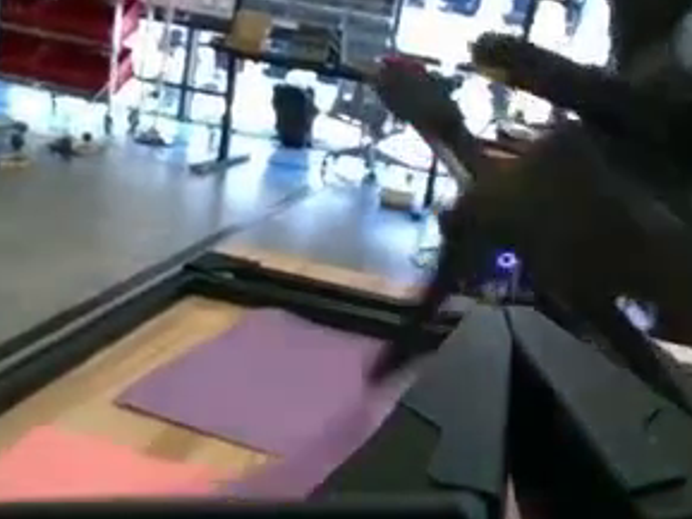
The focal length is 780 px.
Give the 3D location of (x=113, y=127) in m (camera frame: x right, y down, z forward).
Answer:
(-1.457, -0.845, 5.107)

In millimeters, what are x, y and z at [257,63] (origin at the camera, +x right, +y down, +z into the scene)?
(-532, -1212, 4816)

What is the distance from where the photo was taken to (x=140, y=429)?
55.7 cm

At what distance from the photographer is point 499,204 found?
0.941 feet

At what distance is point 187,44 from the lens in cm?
492.1

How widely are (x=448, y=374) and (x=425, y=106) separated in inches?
9.11

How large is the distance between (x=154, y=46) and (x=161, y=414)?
4.727m

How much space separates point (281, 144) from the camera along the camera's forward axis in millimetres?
4997

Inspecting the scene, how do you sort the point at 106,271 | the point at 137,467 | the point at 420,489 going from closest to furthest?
the point at 420,489
the point at 137,467
the point at 106,271

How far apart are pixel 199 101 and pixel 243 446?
15.327 ft

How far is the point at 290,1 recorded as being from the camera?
4671 mm

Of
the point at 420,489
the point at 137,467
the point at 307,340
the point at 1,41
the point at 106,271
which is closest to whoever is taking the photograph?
the point at 420,489

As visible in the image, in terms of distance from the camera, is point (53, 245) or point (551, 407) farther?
point (53, 245)

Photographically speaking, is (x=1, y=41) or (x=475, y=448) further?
(x=1, y=41)

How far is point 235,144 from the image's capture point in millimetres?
5086

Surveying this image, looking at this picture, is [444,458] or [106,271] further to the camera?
[106,271]

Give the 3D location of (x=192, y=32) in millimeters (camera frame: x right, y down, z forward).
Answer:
(-937, -1416, 4888)

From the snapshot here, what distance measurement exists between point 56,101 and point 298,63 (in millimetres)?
1561

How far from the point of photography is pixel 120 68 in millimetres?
4964

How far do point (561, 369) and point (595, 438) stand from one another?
0.62 inches

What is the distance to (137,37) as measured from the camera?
4.941 meters

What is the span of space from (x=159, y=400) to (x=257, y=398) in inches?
2.84

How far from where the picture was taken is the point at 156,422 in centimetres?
56.9
